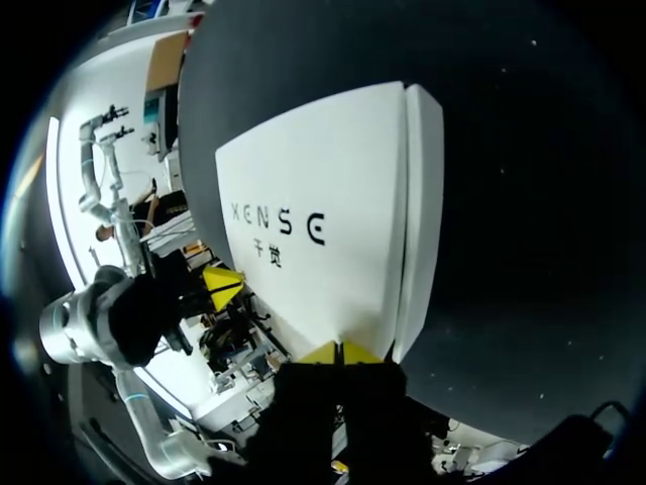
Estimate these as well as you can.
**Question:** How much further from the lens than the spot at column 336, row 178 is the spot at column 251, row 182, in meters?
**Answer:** 0.046 m

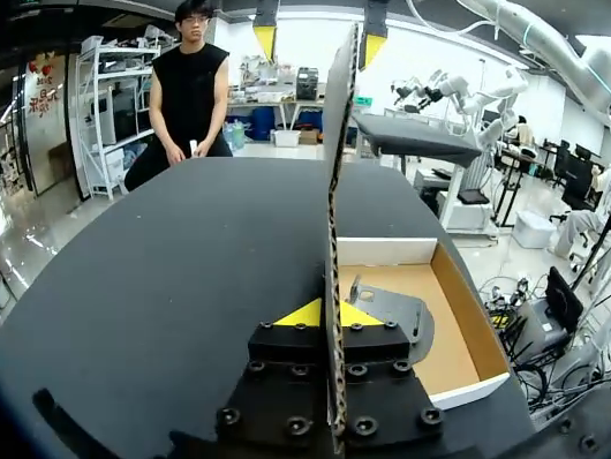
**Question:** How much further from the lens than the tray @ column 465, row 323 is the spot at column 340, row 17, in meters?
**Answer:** 2.991 m

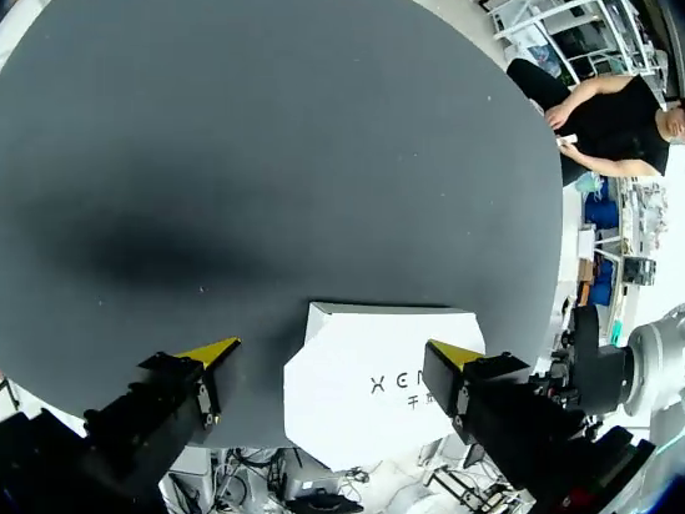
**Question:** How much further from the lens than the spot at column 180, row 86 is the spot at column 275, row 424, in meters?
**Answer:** 0.064 m

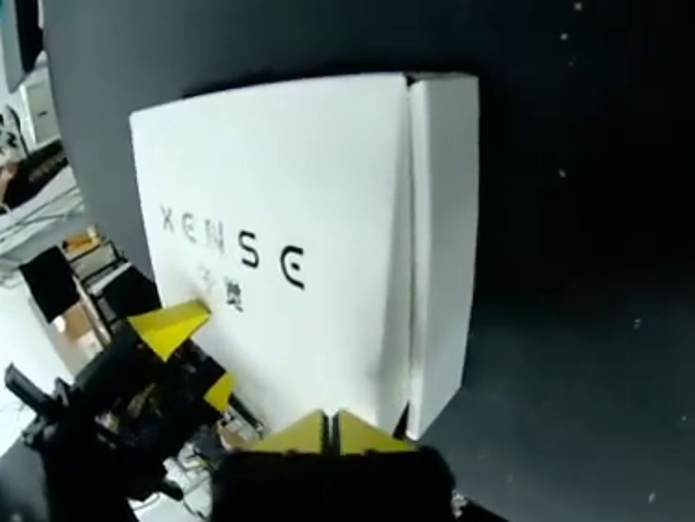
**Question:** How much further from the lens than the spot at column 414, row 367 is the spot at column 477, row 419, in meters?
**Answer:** 0.048 m

